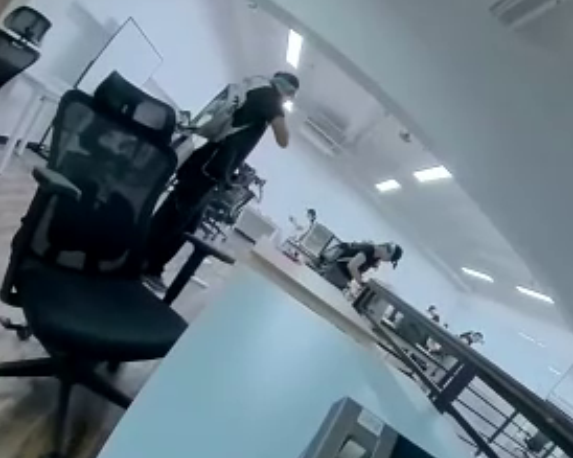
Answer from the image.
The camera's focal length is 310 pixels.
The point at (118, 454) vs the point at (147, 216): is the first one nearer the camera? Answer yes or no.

Yes

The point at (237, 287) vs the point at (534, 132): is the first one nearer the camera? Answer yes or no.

Yes

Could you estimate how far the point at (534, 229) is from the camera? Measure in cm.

I'd say 249 centimeters.

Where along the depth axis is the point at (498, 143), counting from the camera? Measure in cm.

It's roughly 240 centimeters from the lens.

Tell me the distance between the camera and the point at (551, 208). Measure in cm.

About 242 centimeters from the camera.

